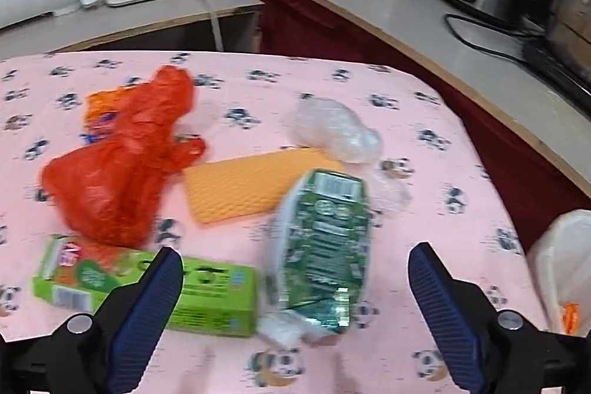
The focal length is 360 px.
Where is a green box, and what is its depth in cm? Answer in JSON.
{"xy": [198, 290], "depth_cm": 21.7}
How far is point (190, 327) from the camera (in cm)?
21.2
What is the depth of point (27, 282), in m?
0.216
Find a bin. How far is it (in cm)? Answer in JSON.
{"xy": [587, 258], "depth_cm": 35.5}
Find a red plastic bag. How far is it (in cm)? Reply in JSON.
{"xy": [121, 169], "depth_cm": 24.5}
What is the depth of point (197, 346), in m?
0.213
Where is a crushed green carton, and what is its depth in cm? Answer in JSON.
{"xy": [322, 240], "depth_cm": 24.7}
